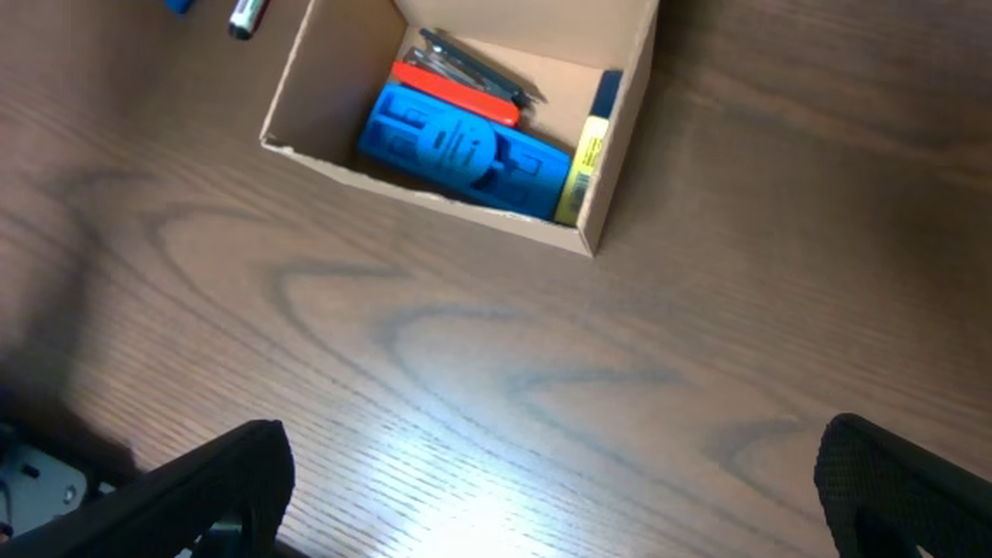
<question>how far is the blue whiteboard duster at <424, 135> off the gripper centerline, left or right (cm)? Round it.</question>
<answer>8 centimetres left</answer>
<question>Is the red highlighter at <446, 90> left or right of the gripper, and by how much (cm)? Round it.</question>
<answer>7 centimetres left</answer>
<question>how far ahead of the gripper tips is the box at <546, 6> along its axis
I need it in cm. Round it.</question>
<answer>30 centimetres</answer>
